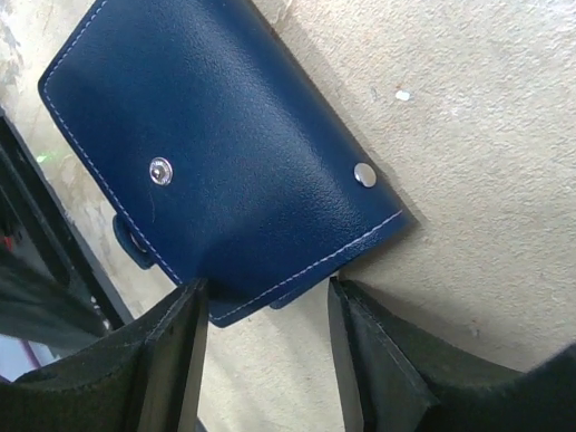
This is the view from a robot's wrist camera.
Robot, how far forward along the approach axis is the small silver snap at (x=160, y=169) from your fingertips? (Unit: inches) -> 1 inch from the fingertips.
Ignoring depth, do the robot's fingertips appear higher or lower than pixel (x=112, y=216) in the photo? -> The robot's fingertips are lower in the photo.
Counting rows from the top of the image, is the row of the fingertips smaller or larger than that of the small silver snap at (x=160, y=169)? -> The row number is larger for the fingertips.
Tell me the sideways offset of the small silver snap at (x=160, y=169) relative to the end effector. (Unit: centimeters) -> 3 centimeters to the left, roughly.
